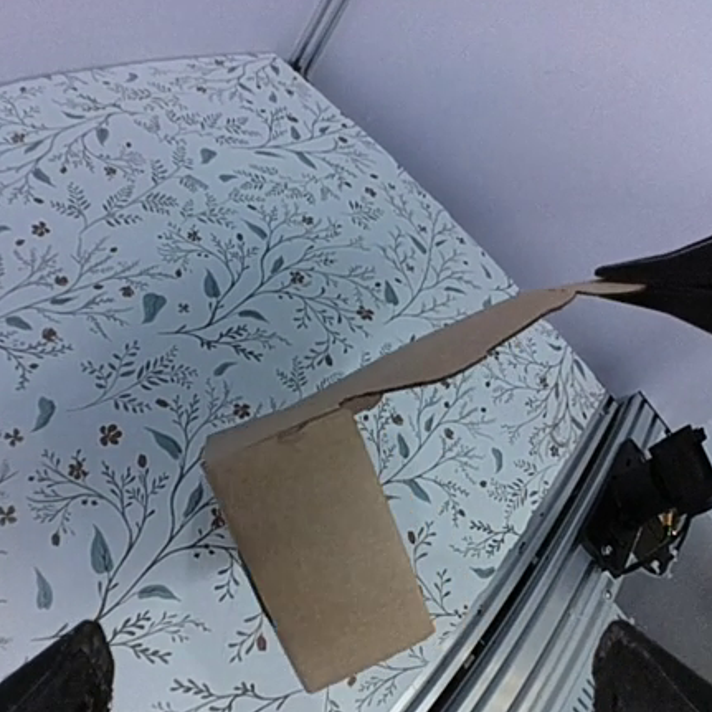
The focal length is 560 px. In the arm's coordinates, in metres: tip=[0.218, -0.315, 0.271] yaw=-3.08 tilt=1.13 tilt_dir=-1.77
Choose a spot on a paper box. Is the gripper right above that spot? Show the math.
Paper box: at (293, 479)
Going straight down, the gripper lands at: (138, 693)
Offset right in the image ≈ 0.012 m
Offset up in the image ≈ 0.066 m
Image right, in the arm's axes = (cos(yaw), sin(yaw)) = (cos(-3.08), sin(-3.08)) = (-0.998, -0.062)
Image up, in the arm's axes = (-sin(yaw), cos(yaw)) = (0.062, -0.998)
Move = offset right × image right + offset up × image up = 0.012 × (-0.998, -0.062) + 0.066 × (0.062, -0.998) = (-0.008, -0.067) m
New position = tip + move = (0.218, -0.315) + (-0.008, -0.067) = (0.210, -0.382) m
Length of the move = √((-0.008)² + (-0.067)²) = 0.067 m
Lined up (within 0.02 m)? 0.067 ≥ 0.02, so no
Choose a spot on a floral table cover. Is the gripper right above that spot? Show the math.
Floral table cover: at (94, 266)
Going straight down, the gripper lands at: (138, 693)
Offset right in the image ≈ -0.098 m
Offset up in the image ≈ 0.314 m
Image right, in the arm's axes = (cos(yaw), sin(yaw)) = (cos(-3.08), sin(-3.08)) = (-0.998, -0.062)
Image up, in the arm's axes = (-sin(yaw), cos(yaw)) = (0.062, -0.998)
Move = offset right × image right + offset up × image up = -0.098 × (-0.998, -0.062) + 0.314 × (0.062, -0.998) = (0.117, -0.307) m
New position = tip + move = (0.218, -0.315) + (0.117, -0.307) = (0.335, -0.622) m
Length of the move = √(0.117² + (-0.307)²) = 0.329 m
Lined up (within 0.02 m)? 0.329 ≥ 0.02, so no
